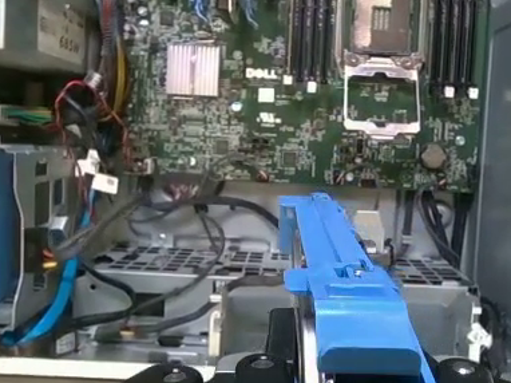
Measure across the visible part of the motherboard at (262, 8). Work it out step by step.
Real size ~ 31.0 cm
Edges: (125, 3), (486, 17)
Size in pixels = sqrt((486 - 125)**2 + (17 - 3)**2) = 361 px
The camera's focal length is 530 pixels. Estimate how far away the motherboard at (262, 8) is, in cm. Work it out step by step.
Distance = focal length * real size / size in pixels = 530 * 31.0 / 361 = 45.5 cm
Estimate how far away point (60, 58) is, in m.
0.385
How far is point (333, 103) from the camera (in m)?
0.460
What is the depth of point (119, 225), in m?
0.473
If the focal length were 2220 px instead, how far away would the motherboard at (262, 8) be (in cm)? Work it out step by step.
Distance = focal length * real size / size in pixels = 2220 * 31.0 / 361 = 190.6 cm
